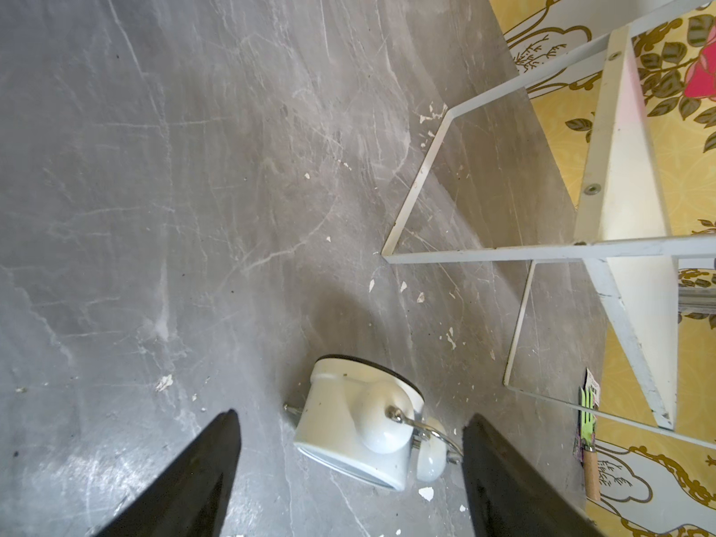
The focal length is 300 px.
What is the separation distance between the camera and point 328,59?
9.82 inches

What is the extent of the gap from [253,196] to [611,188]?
224 millimetres

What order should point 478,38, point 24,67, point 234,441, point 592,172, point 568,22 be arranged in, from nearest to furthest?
1. point 234,441
2. point 24,67
3. point 592,172
4. point 478,38
5. point 568,22

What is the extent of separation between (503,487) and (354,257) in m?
0.20

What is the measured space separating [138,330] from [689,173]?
83.7cm

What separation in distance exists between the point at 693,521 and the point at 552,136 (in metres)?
0.73

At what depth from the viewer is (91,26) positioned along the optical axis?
5.87 inches

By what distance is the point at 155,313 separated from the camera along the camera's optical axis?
0.17 metres

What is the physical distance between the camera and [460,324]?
36.7 cm

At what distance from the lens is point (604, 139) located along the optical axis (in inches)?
7.54

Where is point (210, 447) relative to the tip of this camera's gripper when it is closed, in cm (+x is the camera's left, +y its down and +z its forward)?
(3.5, -0.4, -1.8)

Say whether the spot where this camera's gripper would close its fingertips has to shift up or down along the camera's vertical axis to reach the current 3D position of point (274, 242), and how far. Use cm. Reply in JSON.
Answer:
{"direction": "up", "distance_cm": 6.6}

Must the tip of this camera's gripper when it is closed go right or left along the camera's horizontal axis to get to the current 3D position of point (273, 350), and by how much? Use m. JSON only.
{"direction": "left", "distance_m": 0.056}

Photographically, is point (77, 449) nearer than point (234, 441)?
No

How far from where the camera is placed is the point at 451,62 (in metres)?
0.37

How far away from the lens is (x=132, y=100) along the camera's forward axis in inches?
6.33

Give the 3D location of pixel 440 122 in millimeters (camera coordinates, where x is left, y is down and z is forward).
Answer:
(-95, -160, 351)

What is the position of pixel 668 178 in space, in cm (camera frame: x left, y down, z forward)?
(-57.6, -15.7, 57.8)

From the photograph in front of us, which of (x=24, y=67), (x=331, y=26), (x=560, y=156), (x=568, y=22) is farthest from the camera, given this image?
(x=560, y=156)

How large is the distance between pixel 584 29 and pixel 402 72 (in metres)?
0.36

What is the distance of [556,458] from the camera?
546 mm

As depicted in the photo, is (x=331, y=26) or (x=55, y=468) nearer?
(x=55, y=468)

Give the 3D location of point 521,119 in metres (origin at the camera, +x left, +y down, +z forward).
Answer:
(-0.267, -0.231, 0.500)

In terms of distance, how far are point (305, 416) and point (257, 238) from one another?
11.4 centimetres

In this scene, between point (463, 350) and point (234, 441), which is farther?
point (463, 350)

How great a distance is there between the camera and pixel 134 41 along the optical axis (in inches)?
6.36

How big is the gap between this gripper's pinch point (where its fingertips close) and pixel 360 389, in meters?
0.07
